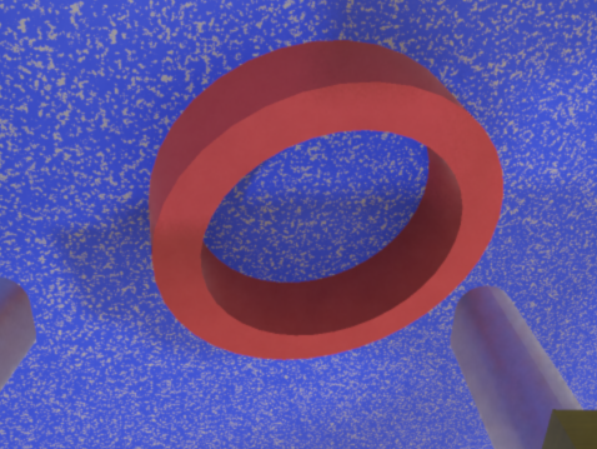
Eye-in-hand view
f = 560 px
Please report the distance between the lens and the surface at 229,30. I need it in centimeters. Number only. 13.5
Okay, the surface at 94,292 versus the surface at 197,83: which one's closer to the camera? surface at 197,83
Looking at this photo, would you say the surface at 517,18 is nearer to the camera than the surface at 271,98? No.
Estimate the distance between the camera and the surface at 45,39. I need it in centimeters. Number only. 12.7
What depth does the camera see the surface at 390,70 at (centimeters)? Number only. 13.4
